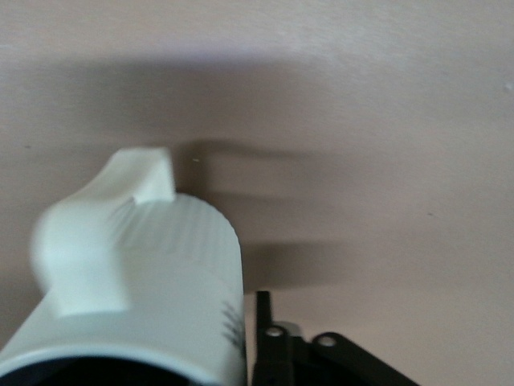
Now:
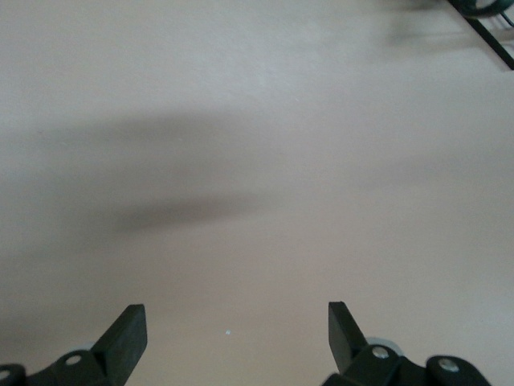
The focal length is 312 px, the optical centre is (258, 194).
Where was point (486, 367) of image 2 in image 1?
out of view
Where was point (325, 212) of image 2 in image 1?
[487, 346]
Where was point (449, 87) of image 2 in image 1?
out of view
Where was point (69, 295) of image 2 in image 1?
out of view
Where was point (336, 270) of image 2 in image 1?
out of view
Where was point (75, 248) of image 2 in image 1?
out of view
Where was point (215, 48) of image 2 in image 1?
out of view
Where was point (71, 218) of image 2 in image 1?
out of view
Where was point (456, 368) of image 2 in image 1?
on the gripper
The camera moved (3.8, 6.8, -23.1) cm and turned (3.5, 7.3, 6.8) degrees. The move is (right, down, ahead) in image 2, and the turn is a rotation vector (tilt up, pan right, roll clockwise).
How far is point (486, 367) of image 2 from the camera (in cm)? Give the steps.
Same point in image 1: out of view, so can't triangulate
Depth ≈ 59.9 cm
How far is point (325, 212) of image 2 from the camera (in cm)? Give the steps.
Same point in image 1: (487, 346)
Lens distortion: small
With the camera's turn undone = (487, 346) rotated by (-3.5, -7.3, -6.8) degrees = (452, 332)
Shift in x = 452 - 325 = 127 px
Pixels from centre = 452 - 258 = 194 px
Depth = (focal length · move right - pixels from centre · move ahead) / shift = (312 · 3.8 - 194 · (-23.1)) / 127 = (1185.6 - (-4481.4)) / 127 = 5667 / 127 = 44.6 cm
